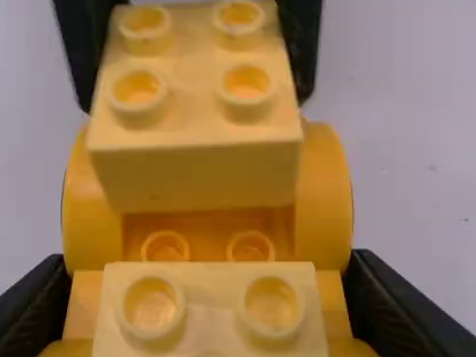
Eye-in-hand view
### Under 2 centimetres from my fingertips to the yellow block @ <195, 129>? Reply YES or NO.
NO.

